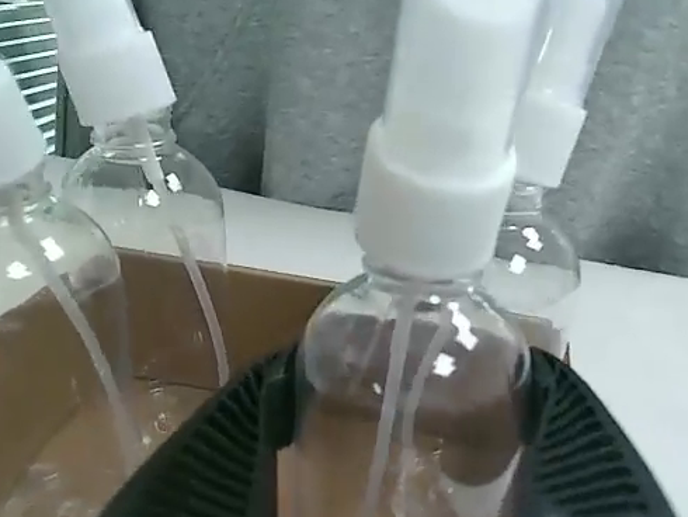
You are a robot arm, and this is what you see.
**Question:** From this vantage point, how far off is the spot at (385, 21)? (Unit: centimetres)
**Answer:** 36.9 centimetres

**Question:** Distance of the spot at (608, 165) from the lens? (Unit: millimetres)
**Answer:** 361 millimetres

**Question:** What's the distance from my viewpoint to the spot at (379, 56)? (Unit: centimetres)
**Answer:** 37.8 centimetres

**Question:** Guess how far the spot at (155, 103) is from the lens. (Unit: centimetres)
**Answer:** 16.0 centimetres

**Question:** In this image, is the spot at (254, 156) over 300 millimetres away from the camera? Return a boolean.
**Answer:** true

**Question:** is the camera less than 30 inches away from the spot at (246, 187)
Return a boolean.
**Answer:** true

